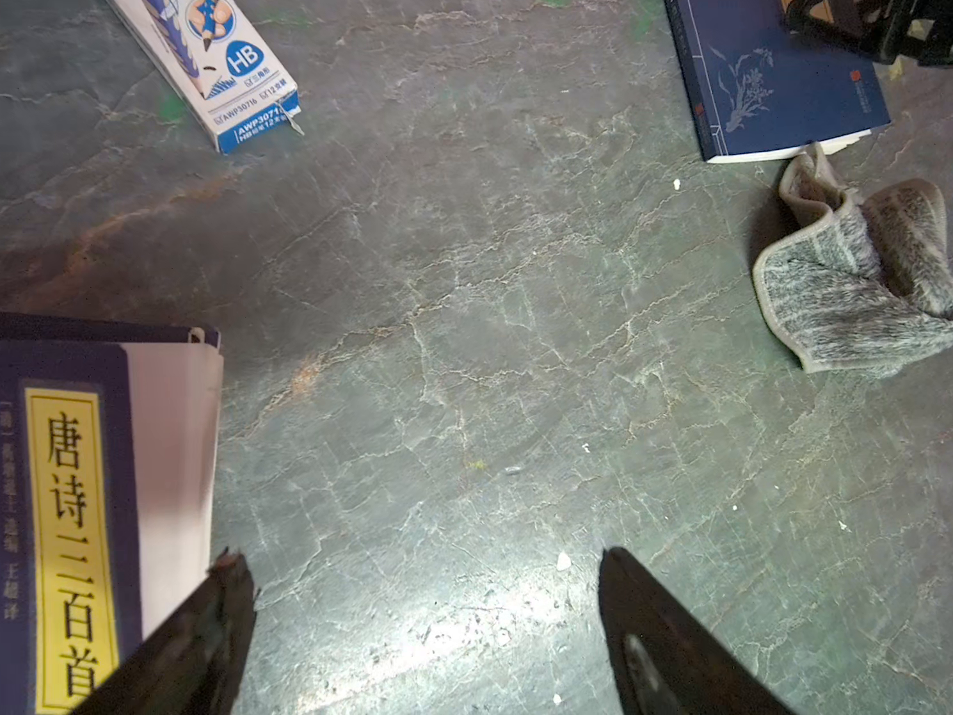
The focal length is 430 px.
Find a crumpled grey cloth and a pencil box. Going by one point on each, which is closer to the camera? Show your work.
Crumpled grey cloth: pixel (861, 281), depth ~ 28.4 cm
Pencil box: pixel (208, 34), depth ~ 21.1 cm
Comparison: 21.1 < 28.4
Closer to the camera: pencil box
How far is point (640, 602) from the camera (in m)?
0.08
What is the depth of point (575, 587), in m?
0.24
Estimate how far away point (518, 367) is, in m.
0.25
